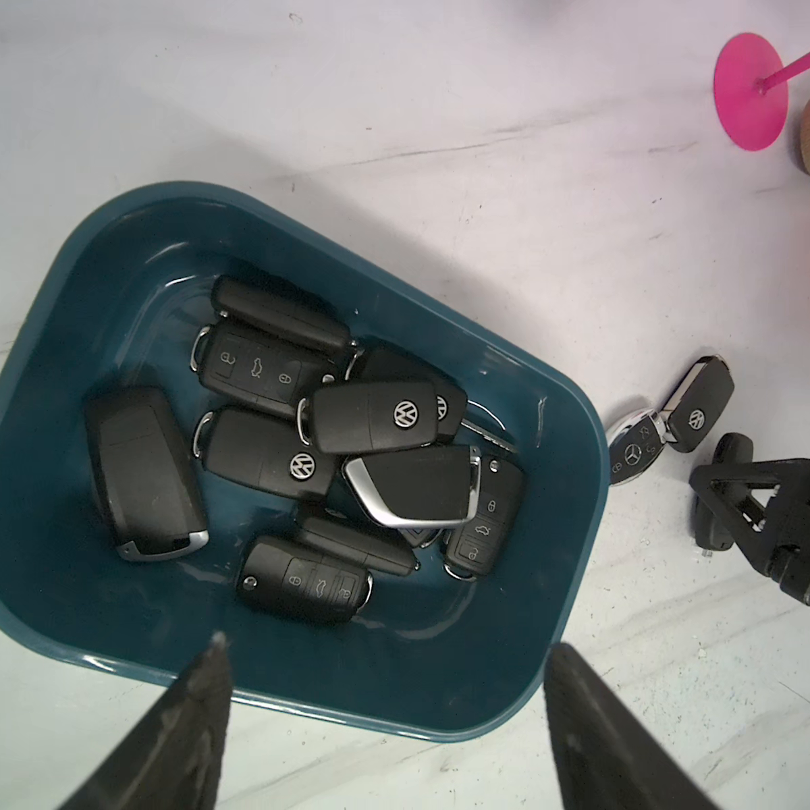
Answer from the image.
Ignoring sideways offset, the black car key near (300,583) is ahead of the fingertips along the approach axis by 9.9 cm.
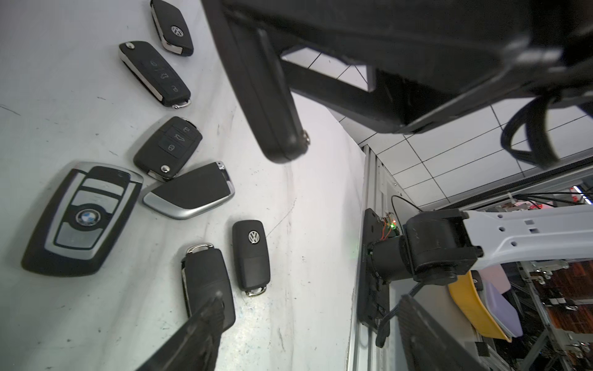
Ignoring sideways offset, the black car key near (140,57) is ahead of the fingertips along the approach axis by 16.9 cm.
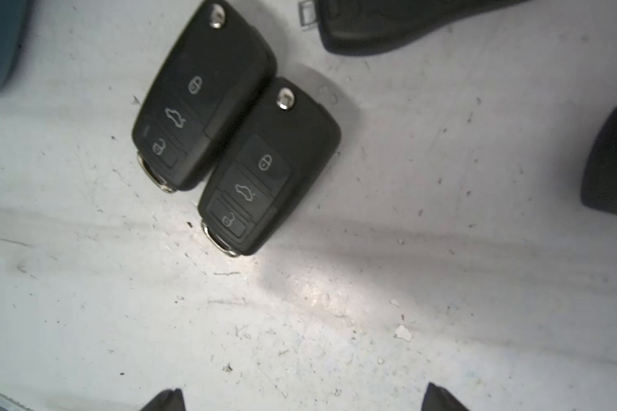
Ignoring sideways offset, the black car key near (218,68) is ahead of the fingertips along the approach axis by 5.1 cm.
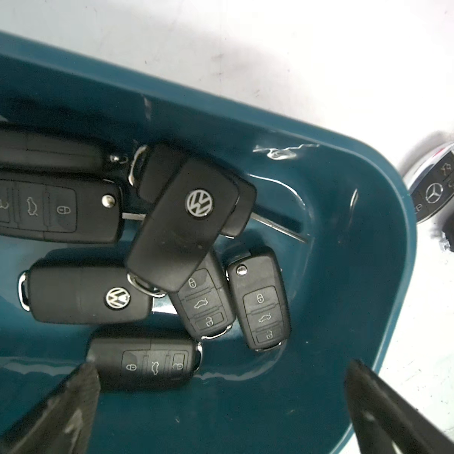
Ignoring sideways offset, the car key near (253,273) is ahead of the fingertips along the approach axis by 5.9 cm.
